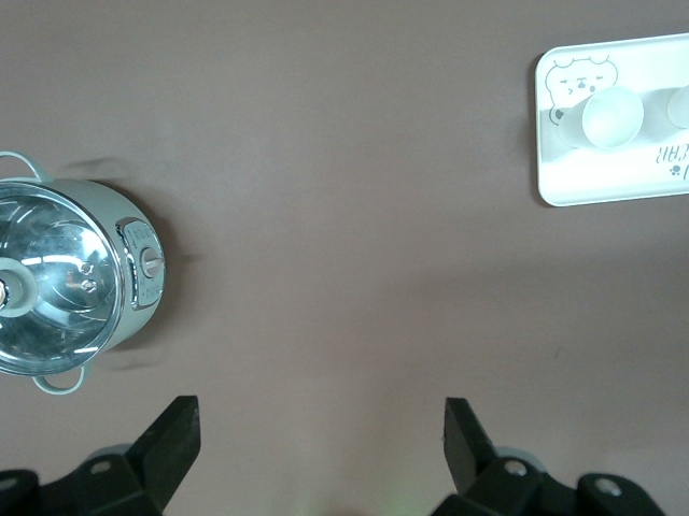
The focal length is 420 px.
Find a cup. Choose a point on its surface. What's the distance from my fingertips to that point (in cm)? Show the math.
Where the fingertips would meet: pixel (321, 420), depth ≈ 16.4 cm
Cup: pixel (613, 115), depth ≈ 54.6 cm
Ahead = object depth - fingertip depth = 54.6 - 16.4 = 38.2 cm
Right of the fingertips ≈ 36.1 cm
Down from the fingertips ≈ -25.7 cm
Straight-line distance = sqrt(ahead^2 + right^2 + down^2) = sqrt(38.2^2 + 36.1^2 + (-25.7)^2) = 58.5 cm
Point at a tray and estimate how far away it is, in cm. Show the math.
Location: (603, 182)
Opposite edges: (610, 42), (616, 200)
Size in pixels = sqrt((616 - 610)^2 + (200 - 42)^2) = 158 px
True size ≈ 22.2 cm
Depth = focal length * true size / size in pixels = 420 * 22.2 / 158 = 59.0 cm
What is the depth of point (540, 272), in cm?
64.0
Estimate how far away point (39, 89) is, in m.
0.592
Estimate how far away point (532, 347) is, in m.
0.660
